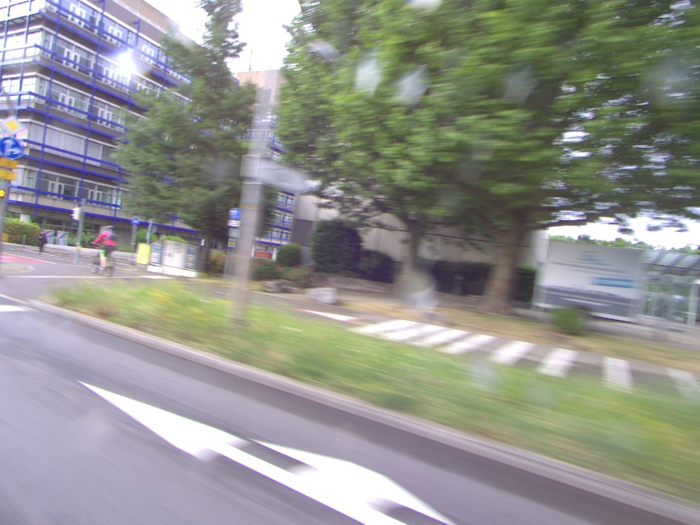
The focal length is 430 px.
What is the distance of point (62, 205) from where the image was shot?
131 ft

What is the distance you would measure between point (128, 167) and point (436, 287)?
14329 millimetres

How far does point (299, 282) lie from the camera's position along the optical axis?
19543mm

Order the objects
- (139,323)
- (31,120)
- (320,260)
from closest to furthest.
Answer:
(139,323) < (320,260) < (31,120)

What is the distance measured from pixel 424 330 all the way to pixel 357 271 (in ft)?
44.9

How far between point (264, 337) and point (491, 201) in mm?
9375

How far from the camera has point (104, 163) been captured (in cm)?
4218

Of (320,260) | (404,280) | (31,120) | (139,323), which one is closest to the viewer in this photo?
(139,323)

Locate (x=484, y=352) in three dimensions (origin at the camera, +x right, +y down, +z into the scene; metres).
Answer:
(2.29, 1.48, 7.31)

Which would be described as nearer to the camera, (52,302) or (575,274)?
(52,302)

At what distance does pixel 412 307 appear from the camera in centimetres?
1409

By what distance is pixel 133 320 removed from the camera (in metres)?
7.63

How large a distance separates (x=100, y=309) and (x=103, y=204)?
1587 inches

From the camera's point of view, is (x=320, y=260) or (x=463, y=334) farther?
(x=320, y=260)

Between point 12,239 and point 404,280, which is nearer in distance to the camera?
point 404,280

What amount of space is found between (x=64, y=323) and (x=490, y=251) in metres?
19.0

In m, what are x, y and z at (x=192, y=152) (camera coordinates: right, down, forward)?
(-7.11, -4.78, 19.60)

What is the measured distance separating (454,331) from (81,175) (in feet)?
140

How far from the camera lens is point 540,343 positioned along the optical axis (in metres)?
10.4

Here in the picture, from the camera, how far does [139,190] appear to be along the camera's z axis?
1710 cm

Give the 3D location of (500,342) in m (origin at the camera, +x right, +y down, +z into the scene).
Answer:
(3.41, 1.75, 9.75)

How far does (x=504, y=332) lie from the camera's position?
11.1 metres

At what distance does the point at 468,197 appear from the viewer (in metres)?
11.3
